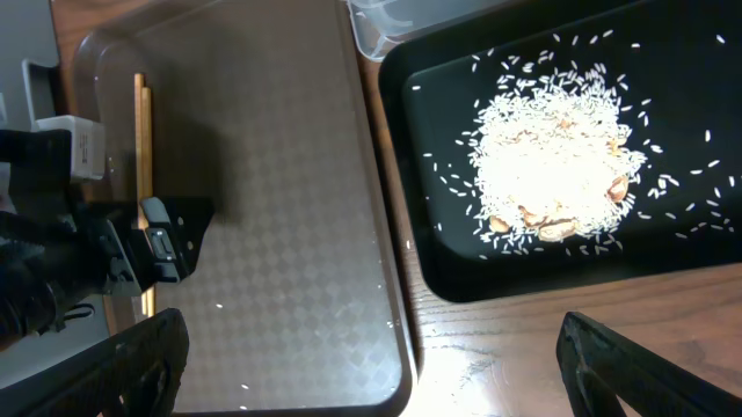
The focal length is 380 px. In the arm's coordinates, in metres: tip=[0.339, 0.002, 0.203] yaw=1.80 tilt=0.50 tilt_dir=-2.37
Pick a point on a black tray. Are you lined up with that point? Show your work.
Black tray: at (681, 70)
Going straight down, the gripper lands at: (441, 249)
Offset right in the picture ≈ 0.158 m
Offset up in the picture ≈ 0.126 m
Picture right, in the arm's axes = (cos(yaw), sin(yaw)) = (cos(1.80), sin(1.80)) = (-0.227, 0.974)
Picture up, in the arm's axes = (-sin(yaw), cos(yaw)) = (-0.974, -0.227)
Move = offset right × picture right + offset up × picture up = 0.158 × (-0.227, 0.974) + 0.126 × (-0.974, -0.227) = (-0.159, 0.125) m
Target = tip + move = (0.339, 0.002) + (-0.159, 0.125) = (0.180, 0.127) m
Length of the move = √((-0.159)² + 0.125²) = 0.202 m
Lined up (within 0.02 m)? 0.202 ≥ 0.02, so no
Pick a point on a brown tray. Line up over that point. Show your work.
Brown tray: at (246, 63)
Going straight down, the gripper lands at: (441, 249)
Offset right in the picture ≈ -0.175 m
Offset up in the picture ≈ 0.163 m
Picture right, in the arm's axes = (cos(yaw), sin(yaw)) = (cos(1.80), sin(1.80)) = (-0.227, 0.974)
Picture up, in the arm's axes = (-sin(yaw), cos(yaw)) = (-0.974, -0.227)
Move = offset right × picture right + offset up × picture up = -0.175 × (-0.227, 0.974) + 0.163 × (-0.974, -0.227) = (-0.119, -0.207) m
Target = tip + move = (0.339, 0.002) + (-0.119, -0.207) = (0.220, -0.205) m
Length of the move = √((-0.119)² + (-0.207)²) = 0.239 m
Already lined up (within 0.02 m)? 0.239 ≥ 0.02, so no
